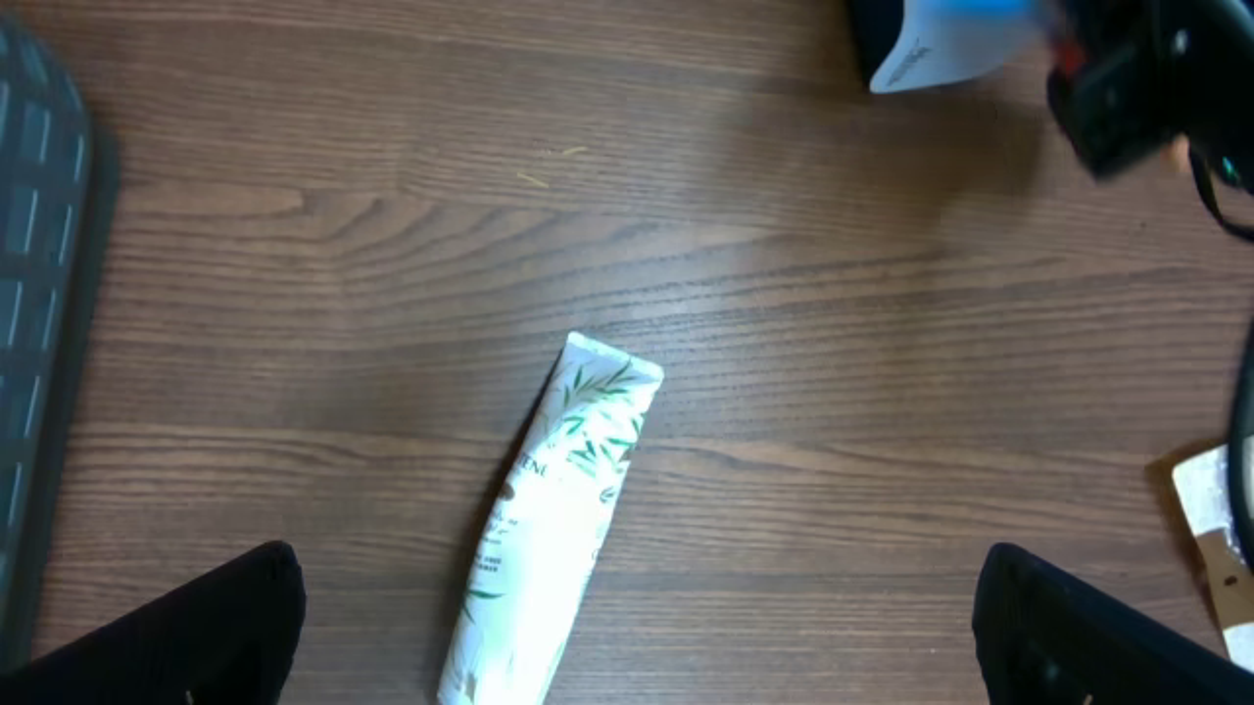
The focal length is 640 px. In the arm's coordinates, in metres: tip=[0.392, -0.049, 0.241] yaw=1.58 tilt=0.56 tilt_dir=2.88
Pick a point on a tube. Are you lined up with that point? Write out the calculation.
Tube: at (551, 517)
Spot straight below the gripper: (555, 461)
Error right in the image ≈ -0.001 m
Error up in the image ≈ -0.025 m
Image right, in the arm's axes = (cos(yaw), sin(yaw)) = (cos(1.58), sin(1.58)) = (-0.009, 1.000)
Image up, in the arm's axes = (-sin(yaw), cos(yaw)) = (-1.000, -0.009)
Move = error right * image right + error up * image up = -0.001 * (-0.009, 1.000) + (-0.025) * (-1.000, -0.009) = (0.025, -0.001) m
Target = tip + move = (0.392, -0.049) + (0.025, -0.001) = (0.417, -0.050) m
Distance to move = sqrt(0.025^2 + (-0.001)^2) = 0.025 m
Lined up (within 0.02 m)? 0.025 >= 0.02, so no
